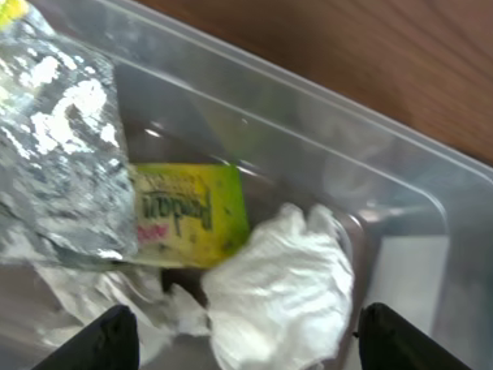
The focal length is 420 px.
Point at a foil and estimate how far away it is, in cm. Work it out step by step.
Position in the image: (38, 145)
Opposite edges: (17, 20), (57, 265)
Span in the image = √((57 − 17)² + (265 − 20)²) = 248 px
Real span ≈ 8.8 cm
Depth = focal length × real span / span in the image = 420 × 8.8 / 248 = 14.9 cm
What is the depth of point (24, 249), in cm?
15.6
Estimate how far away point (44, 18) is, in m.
0.155
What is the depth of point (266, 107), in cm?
16.3
